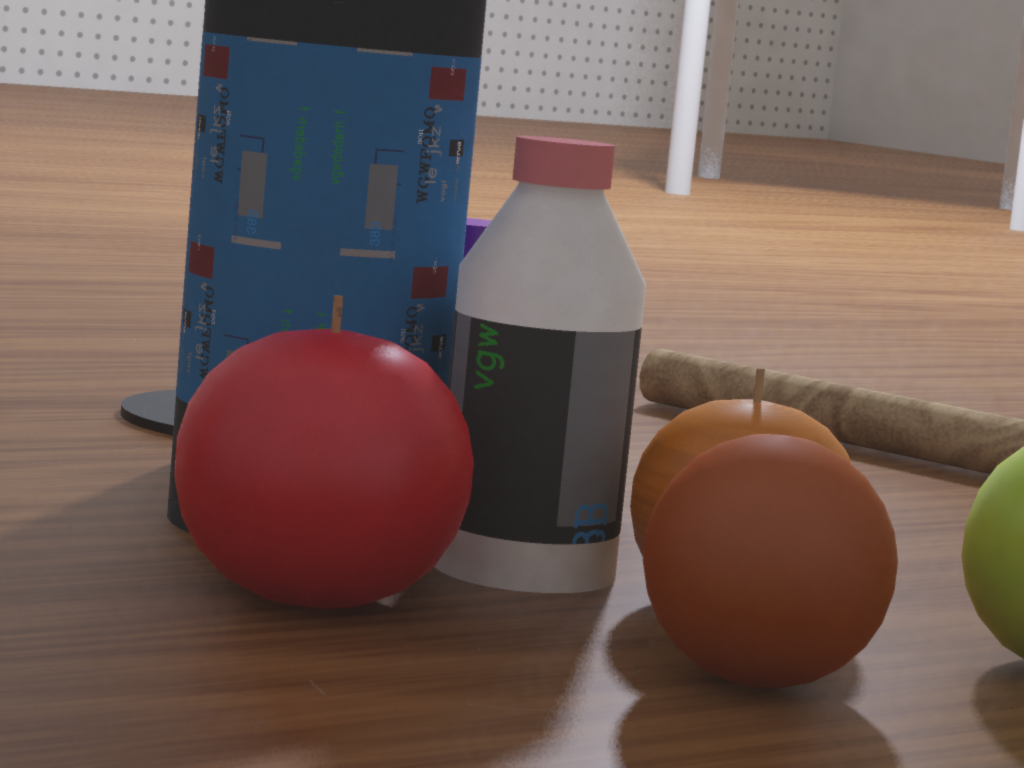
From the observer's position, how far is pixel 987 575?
2.102 feet

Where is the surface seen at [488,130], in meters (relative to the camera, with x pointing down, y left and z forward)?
(-0.403, 0.037, 3.688)

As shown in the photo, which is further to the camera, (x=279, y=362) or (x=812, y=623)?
(x=279, y=362)

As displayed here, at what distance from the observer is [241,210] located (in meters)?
0.704

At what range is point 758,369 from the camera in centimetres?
68.4

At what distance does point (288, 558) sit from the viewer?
620 millimetres

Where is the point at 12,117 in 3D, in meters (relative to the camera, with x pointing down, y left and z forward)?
(-0.323, 0.606, 2.817)

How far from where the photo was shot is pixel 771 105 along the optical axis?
465.0 centimetres

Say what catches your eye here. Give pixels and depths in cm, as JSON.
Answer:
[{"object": "ball", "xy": [770, 561], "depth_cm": 57.9}]

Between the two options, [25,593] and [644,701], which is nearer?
[644,701]

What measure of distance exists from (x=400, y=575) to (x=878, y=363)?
70.6 centimetres

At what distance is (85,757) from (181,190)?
1.525 m

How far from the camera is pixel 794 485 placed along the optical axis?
58.6cm

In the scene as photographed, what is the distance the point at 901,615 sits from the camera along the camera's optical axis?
709 mm

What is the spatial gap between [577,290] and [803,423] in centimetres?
7.6

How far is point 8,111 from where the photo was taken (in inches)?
115.59

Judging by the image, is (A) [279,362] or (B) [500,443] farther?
(B) [500,443]

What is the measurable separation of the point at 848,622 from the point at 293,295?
8.18 inches
